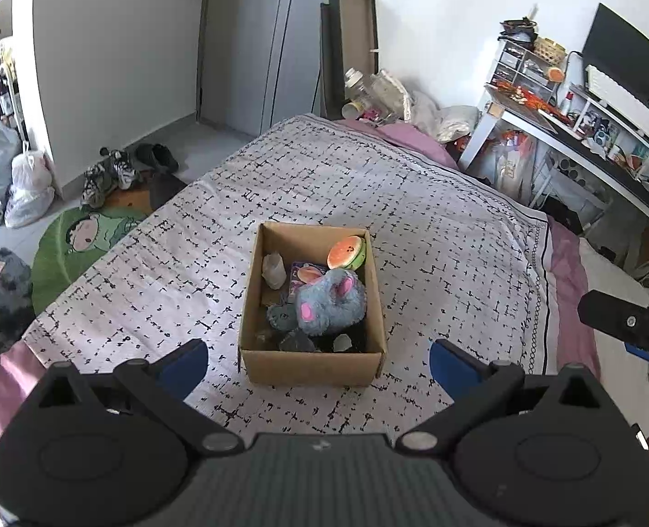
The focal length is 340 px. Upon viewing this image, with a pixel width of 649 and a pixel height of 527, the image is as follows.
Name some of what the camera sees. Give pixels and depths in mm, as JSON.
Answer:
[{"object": "box", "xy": [312, 370], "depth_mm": 343}]

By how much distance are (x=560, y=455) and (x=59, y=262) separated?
1.285 m

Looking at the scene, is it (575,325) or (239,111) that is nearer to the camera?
(575,325)

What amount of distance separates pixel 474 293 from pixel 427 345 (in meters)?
0.152

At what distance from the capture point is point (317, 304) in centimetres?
38.8

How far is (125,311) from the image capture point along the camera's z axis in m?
0.407

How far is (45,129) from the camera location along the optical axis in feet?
2.879

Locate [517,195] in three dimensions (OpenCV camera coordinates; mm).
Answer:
(690, -242, 1059)

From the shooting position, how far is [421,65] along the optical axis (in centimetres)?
109.2

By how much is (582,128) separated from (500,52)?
0.357 m

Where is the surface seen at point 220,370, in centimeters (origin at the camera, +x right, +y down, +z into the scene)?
(-12.7, 13.1, 39.0)

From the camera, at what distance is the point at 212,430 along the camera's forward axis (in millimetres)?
62

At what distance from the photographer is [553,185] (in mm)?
1139

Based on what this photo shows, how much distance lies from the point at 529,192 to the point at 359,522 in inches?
50.65

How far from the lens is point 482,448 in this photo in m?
0.054

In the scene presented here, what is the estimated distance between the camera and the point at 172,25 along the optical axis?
3.789ft

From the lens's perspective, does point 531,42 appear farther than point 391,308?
Yes

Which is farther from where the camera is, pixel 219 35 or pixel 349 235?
pixel 219 35
